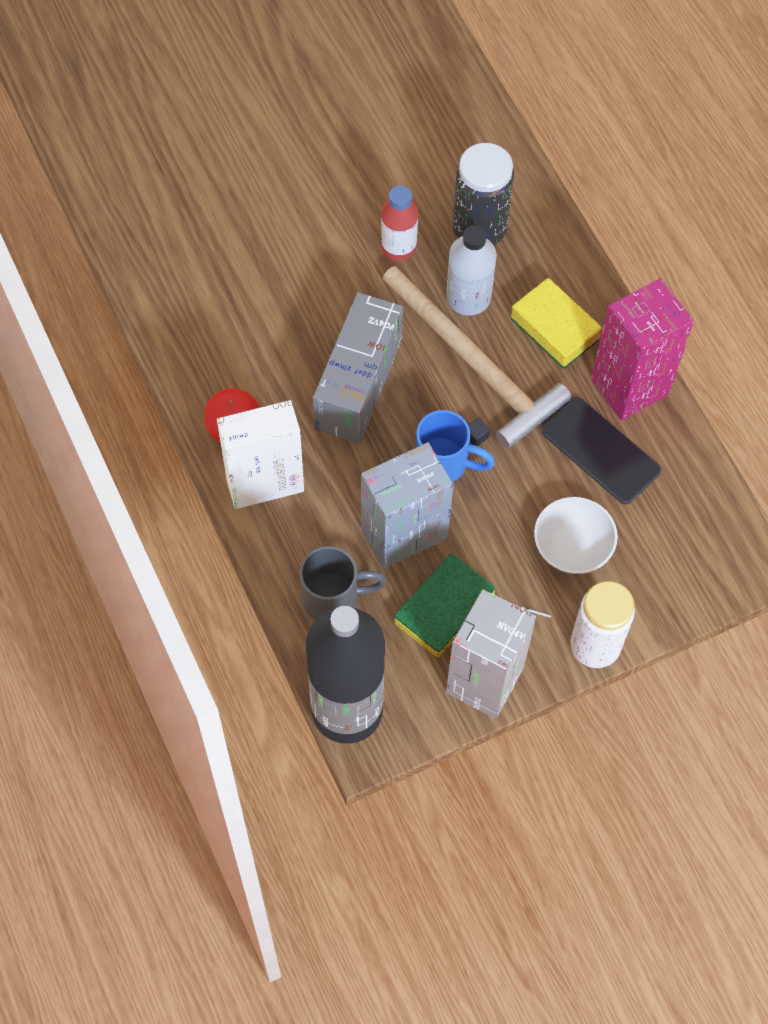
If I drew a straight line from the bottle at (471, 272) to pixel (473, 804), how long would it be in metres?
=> 1.05 meters.
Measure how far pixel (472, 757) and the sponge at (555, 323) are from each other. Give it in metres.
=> 0.94 meters.
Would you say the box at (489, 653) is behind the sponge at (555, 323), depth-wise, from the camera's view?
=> No.
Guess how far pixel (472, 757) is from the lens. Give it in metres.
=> 3.06 meters.
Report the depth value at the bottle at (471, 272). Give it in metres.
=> 2.35 meters.
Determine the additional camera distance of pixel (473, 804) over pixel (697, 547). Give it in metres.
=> 0.72 meters.
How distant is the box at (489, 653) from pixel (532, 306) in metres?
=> 0.57 meters.
